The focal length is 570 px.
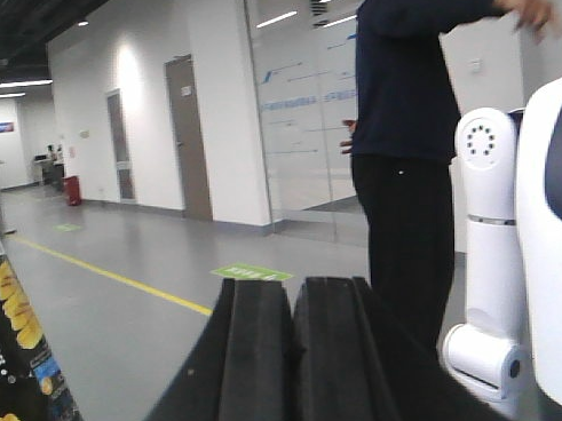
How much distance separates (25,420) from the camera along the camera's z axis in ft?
1.099

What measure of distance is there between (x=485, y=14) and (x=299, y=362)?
1.454 meters

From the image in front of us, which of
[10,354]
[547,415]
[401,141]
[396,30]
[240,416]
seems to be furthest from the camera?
[401,141]

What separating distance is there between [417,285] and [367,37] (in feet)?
2.448

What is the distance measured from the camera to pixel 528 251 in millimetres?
634

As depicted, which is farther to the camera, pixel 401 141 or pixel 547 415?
pixel 401 141

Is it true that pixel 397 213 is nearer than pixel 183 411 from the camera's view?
No

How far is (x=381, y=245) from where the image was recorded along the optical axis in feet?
5.663

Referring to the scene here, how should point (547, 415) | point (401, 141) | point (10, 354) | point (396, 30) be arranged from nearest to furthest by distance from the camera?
point (10, 354), point (547, 415), point (396, 30), point (401, 141)

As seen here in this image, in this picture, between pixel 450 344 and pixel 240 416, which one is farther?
pixel 450 344

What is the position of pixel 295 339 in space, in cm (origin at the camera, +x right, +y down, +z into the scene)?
(0.2, 2.1, 9.4)

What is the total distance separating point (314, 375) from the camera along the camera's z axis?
0.085 metres

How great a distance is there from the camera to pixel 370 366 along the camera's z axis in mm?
88

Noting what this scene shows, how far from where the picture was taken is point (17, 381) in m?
0.332

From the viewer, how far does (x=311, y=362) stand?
87mm

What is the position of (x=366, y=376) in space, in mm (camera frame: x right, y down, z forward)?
(13, 24, 85)

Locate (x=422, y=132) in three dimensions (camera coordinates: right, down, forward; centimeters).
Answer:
(41.4, -22.9, 163.7)

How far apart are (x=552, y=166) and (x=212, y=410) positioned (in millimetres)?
580

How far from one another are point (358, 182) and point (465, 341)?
3.256 feet

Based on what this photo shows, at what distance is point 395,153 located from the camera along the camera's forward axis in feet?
5.387

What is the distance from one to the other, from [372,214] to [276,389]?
1669mm

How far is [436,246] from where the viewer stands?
168.2 cm
